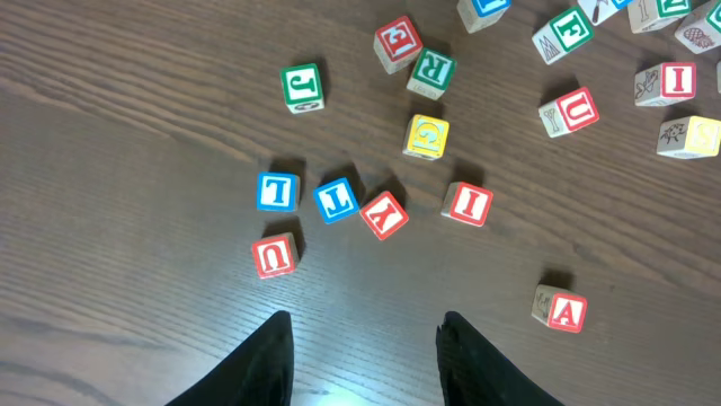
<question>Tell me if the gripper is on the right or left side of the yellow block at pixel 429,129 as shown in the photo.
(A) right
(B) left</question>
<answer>(B) left</answer>
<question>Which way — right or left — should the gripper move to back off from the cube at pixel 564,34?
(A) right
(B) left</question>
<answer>(B) left</answer>
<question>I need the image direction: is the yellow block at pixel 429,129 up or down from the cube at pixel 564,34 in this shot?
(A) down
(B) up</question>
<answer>(A) down</answer>
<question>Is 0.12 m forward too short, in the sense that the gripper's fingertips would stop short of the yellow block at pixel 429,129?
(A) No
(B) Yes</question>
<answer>(B) Yes</answer>
